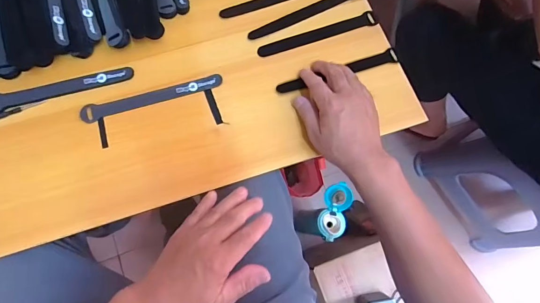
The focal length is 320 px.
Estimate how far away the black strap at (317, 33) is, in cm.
48.9
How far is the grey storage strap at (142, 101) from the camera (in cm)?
45.2
